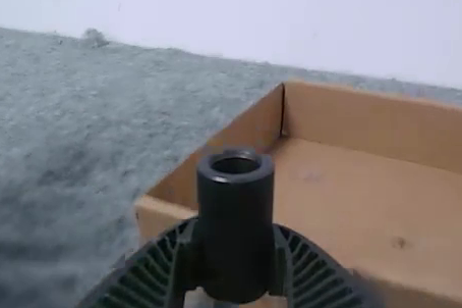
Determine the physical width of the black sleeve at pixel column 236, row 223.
0.020 meters
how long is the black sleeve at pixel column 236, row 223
0.041 meters
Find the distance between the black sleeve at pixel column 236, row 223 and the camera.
0.113 meters
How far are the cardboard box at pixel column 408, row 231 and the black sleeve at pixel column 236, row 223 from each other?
0.167 meters
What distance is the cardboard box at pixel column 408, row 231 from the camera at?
0.254 meters
